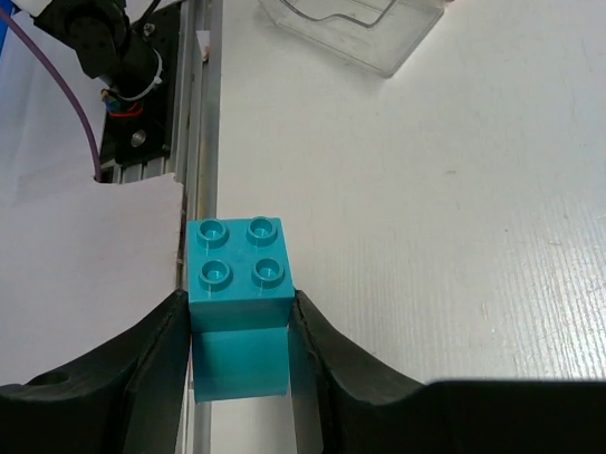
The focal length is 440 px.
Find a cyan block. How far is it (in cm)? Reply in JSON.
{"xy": [238, 257], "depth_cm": 14.1}
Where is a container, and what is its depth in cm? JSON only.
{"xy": [346, 22], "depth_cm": 32.8}
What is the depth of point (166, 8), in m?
0.528
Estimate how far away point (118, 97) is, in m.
0.484
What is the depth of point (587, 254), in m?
0.269
